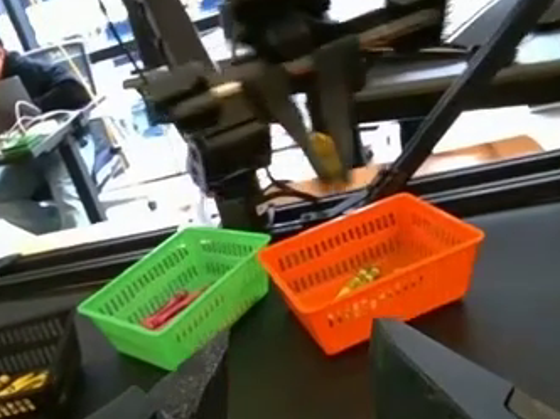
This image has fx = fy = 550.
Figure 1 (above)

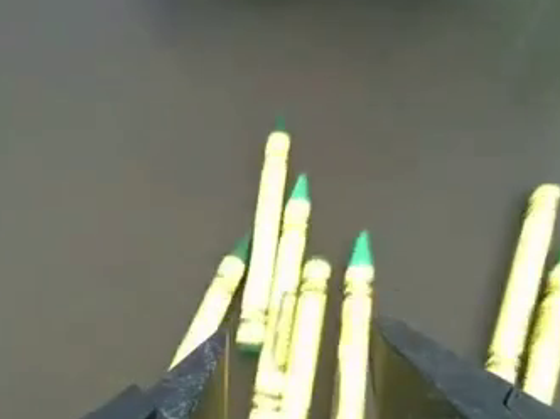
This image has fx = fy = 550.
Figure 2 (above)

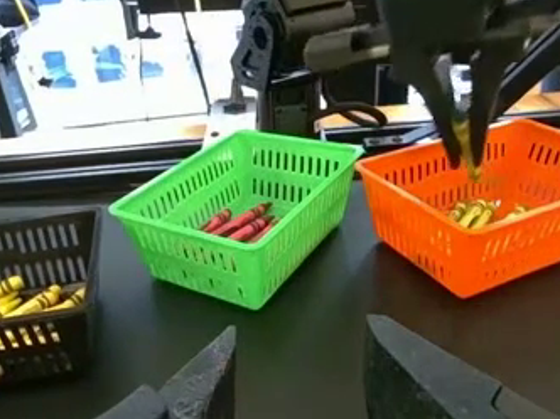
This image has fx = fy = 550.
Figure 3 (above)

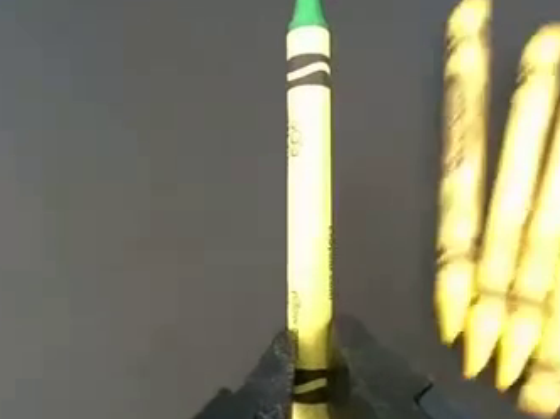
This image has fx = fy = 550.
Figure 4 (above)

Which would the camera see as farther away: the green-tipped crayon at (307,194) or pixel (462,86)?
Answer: pixel (462,86)
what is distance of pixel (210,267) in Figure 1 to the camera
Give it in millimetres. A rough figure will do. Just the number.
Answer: 556
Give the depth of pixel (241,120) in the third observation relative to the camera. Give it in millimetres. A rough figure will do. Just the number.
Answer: 572
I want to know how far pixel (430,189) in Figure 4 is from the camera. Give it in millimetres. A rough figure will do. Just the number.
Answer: 159
